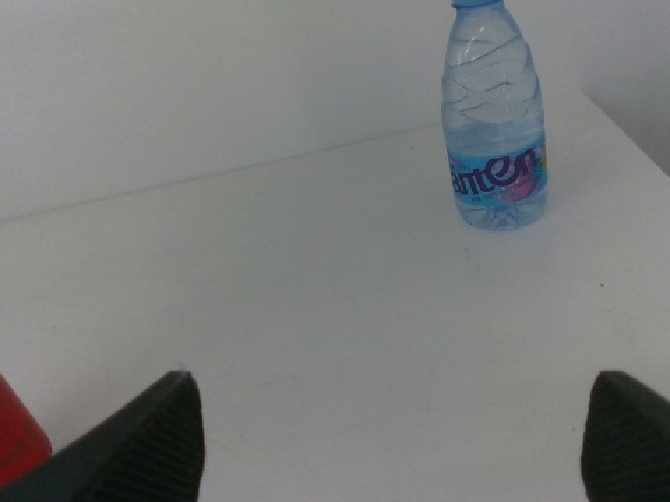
**Question:** depth from camera for the surface at (577, 368)
I need it in millimeters. Leave out the unit.
**Answer:** 316

**Question:** Which is closer to the camera if you compare the surface at (575, 299) and the surface at (438, 237)?
**Answer:** surface at (575, 299)

**Question:** Pick the nearer of the surface at (499, 57) and the surface at (239, 460).
**Answer:** surface at (239, 460)

**Question:** How far back from the lens is the surface at (610, 354) in millimeters? Leave out the unit.
**Answer:** 319

**Question:** How far does the camera sit from the surface at (140, 432) in millimeters? Leave out the unit.
**Answer:** 92

**Question:** Could you work out the distance between the surface at (438, 237) and the surface at (239, 460) in millimeters? Leave out the unit.
**Answer:** 214

**Question:** need distance the surface at (140, 432) to the surface at (499, 57)
I need it in millimeters. Leave out the unit.
**Answer:** 345

